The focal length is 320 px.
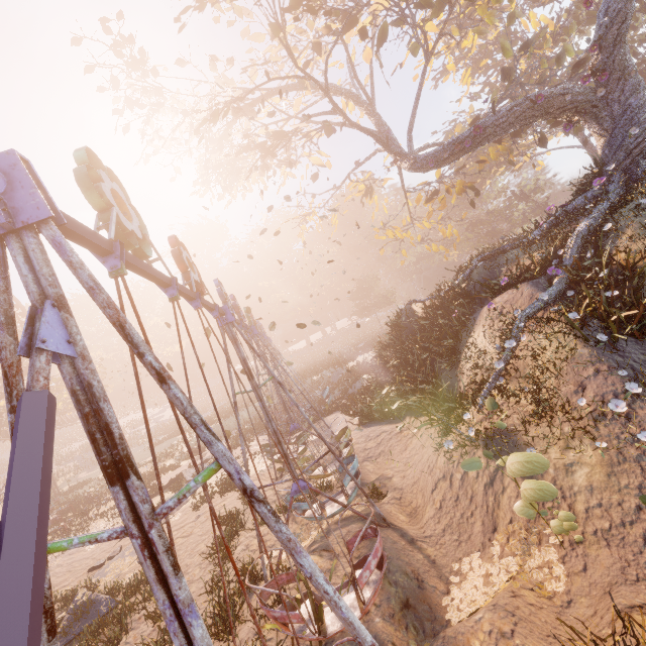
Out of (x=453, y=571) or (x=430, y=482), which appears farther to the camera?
(x=430, y=482)

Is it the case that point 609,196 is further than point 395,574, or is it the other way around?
point 609,196

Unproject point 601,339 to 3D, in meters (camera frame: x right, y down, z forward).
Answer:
(6.20, 0.37, 7.21)

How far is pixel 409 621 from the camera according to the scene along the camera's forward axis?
579cm

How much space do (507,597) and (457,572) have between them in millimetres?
1908

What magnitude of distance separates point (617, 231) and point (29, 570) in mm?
13596

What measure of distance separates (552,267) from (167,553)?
38.7 ft

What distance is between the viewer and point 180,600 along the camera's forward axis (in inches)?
65.3

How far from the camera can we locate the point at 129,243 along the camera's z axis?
3.29 metres

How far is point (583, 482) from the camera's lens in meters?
5.94

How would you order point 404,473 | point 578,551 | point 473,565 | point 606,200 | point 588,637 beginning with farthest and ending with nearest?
point 606,200, point 404,473, point 473,565, point 578,551, point 588,637

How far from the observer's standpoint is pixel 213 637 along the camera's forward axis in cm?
639

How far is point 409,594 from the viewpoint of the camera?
6.14 m

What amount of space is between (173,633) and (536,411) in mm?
8018

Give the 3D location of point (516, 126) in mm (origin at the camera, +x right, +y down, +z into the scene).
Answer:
(8280, -8410, 13836)

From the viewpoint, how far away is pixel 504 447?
24.0 feet

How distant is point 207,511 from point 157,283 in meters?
12.8

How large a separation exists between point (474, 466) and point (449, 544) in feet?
10.8

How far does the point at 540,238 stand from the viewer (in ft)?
44.0

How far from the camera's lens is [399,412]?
541 inches

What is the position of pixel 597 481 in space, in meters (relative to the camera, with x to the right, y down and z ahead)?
(4.93, 2.86, 5.81)

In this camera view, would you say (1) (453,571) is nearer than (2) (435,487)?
Yes

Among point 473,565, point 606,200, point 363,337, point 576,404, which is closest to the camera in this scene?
point 473,565
